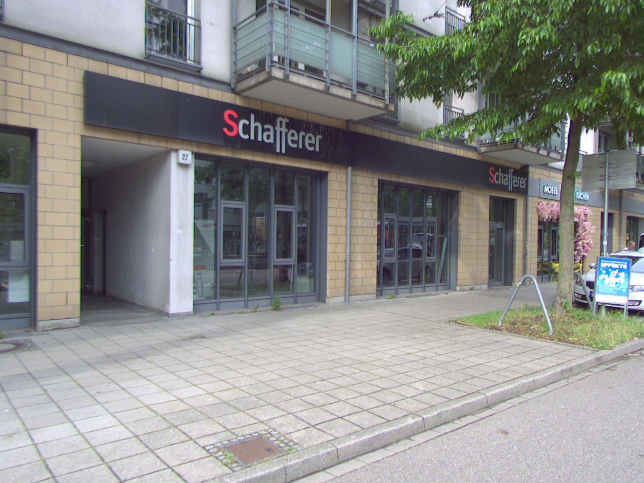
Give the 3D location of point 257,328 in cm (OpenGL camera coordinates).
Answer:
(-105, -137, -785)

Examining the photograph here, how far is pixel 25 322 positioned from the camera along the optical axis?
7.53 m

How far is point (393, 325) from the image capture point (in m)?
8.51

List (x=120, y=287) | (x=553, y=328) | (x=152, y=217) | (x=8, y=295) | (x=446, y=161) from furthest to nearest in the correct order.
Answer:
1. (x=446, y=161)
2. (x=120, y=287)
3. (x=152, y=217)
4. (x=553, y=328)
5. (x=8, y=295)

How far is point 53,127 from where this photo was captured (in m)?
7.45

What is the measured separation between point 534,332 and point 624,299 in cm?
286

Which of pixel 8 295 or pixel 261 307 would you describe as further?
pixel 261 307

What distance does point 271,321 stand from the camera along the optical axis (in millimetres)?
8542

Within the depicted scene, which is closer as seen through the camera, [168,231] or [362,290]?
[168,231]

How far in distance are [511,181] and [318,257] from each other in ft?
27.0

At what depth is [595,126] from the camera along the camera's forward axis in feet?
32.0

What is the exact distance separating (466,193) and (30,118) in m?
11.5

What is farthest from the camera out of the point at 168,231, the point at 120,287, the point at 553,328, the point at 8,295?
the point at 120,287

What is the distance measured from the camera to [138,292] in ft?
32.9

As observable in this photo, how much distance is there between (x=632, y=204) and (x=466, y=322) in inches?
782

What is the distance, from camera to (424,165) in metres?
13.2

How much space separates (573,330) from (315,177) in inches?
247

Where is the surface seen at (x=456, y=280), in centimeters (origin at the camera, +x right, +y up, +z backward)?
(412, -117, -1474)

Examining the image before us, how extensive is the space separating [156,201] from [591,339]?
8017 millimetres

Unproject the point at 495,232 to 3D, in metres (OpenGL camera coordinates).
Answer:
(6.59, 0.33, -18.21)

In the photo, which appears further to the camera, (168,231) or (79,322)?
(168,231)

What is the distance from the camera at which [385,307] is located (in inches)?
418

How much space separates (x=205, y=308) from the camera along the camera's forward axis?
9518mm
